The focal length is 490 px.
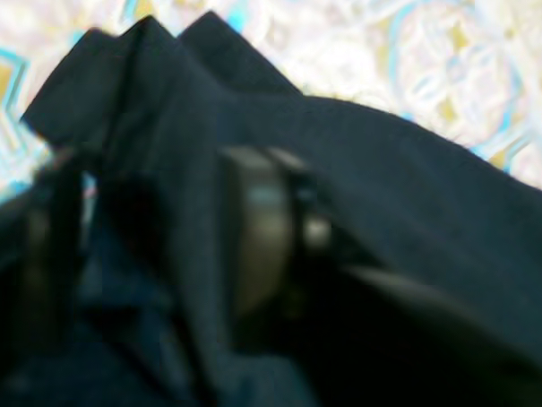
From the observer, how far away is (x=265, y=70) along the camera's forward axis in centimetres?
21.0

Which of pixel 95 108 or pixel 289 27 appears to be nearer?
pixel 95 108

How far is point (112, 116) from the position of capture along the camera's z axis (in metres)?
0.17

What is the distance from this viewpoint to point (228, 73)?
7.80 inches

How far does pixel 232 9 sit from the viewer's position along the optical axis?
8.50 inches

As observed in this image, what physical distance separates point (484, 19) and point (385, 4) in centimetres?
6.7

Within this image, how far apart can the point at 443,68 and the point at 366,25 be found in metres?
0.05

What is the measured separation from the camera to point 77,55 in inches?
6.90

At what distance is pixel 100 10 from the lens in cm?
18.5

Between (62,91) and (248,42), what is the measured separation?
0.280 feet

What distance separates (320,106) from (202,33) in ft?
0.19

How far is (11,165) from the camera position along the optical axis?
0.521 feet

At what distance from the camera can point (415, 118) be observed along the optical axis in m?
0.26

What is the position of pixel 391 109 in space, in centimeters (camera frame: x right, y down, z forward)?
(5.6, -4.5, 25.1)

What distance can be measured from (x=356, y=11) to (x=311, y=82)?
0.05m

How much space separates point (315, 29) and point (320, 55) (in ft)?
0.04

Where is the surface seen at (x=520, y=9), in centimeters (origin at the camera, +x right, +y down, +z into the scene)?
(13.7, -11.0, 31.2)

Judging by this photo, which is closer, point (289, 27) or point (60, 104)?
point (60, 104)

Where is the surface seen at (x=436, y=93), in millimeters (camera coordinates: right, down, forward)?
(81, -55, 268)

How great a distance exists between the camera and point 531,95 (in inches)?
12.00
